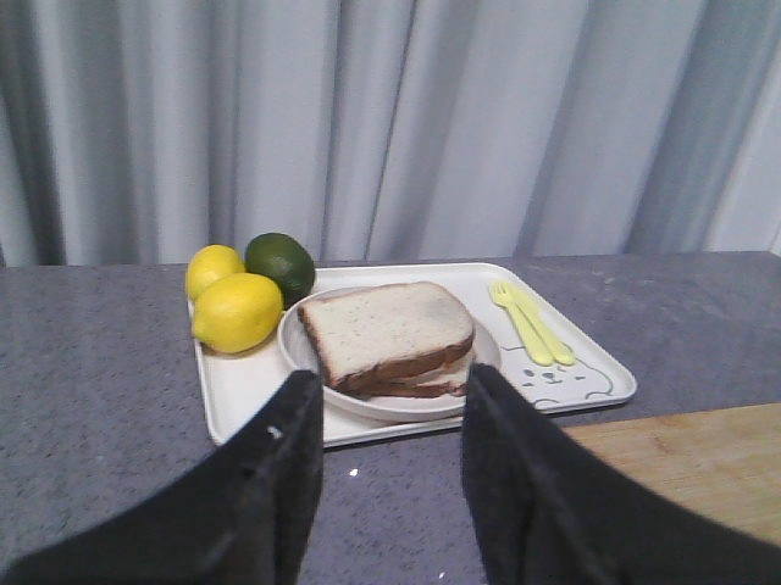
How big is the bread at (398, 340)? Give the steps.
Physical span: about 13.1 cm
Edges: (314, 347), (474, 334)
Span in pixels = sqrt((474 - 314)^2 + (347 - 334)^2) = 161 px
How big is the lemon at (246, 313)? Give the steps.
Physical span: about 7.3 cm
Edges: (193, 313), (281, 313)
Span in pixels = 281 - 193 = 88 px
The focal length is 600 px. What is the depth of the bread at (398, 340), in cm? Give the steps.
Depth = focal length * physical span / span in pixels = 600 * 13.1 / 161 = 48.8 cm
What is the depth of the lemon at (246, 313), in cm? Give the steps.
Depth = focal length * physical span / span in pixels = 600 * 7.3 / 88 = 49.8 cm
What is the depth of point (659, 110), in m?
0.800
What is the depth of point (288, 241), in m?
0.596
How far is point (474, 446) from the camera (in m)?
0.107
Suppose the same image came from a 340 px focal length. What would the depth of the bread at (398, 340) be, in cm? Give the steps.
Depth = focal length * physical span / span in pixels = 340 * 13.1 / 161 = 27.7 cm
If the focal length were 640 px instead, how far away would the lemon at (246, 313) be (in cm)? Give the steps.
Depth = focal length * physical span / span in pixels = 640 * 7.3 / 88 = 53.1 cm
